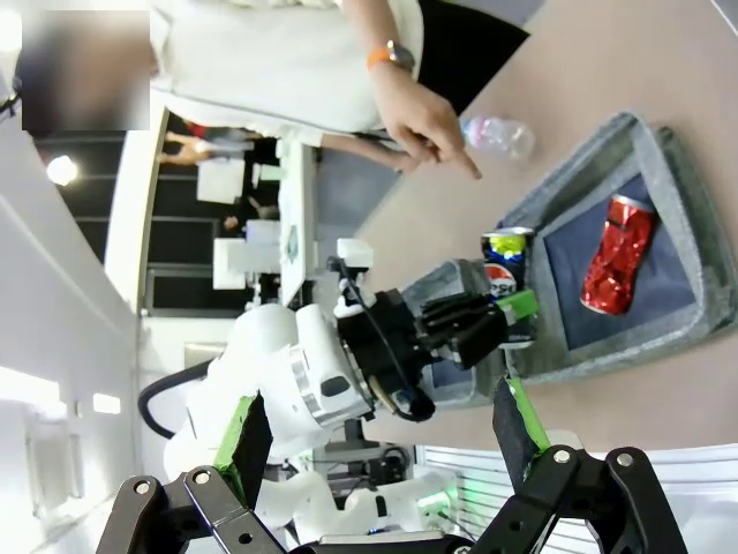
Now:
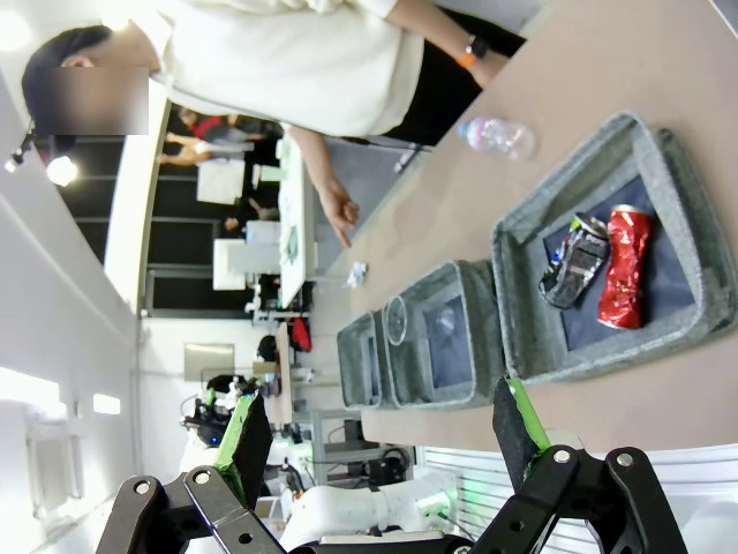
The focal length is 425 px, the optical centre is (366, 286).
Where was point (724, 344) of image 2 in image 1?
[725, 343]
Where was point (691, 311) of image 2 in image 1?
[692, 310]
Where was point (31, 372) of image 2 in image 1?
[31, 371]
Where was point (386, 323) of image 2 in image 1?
hidden
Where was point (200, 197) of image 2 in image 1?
[200, 197]
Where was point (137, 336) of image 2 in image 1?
[137, 335]
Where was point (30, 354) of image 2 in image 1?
[30, 354]
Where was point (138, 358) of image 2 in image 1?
[138, 357]
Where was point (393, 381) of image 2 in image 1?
hidden
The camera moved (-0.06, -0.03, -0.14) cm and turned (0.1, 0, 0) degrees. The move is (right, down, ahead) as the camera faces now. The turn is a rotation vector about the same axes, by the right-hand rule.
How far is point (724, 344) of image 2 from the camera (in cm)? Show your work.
Same point in image 1: (725, 343)
Lens distortion: too large to triangulate
Depth ≈ 29.6 cm
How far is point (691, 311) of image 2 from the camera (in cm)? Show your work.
Same point in image 1: (692, 310)
Lens distortion: too large to triangulate
Depth ≈ 32.9 cm
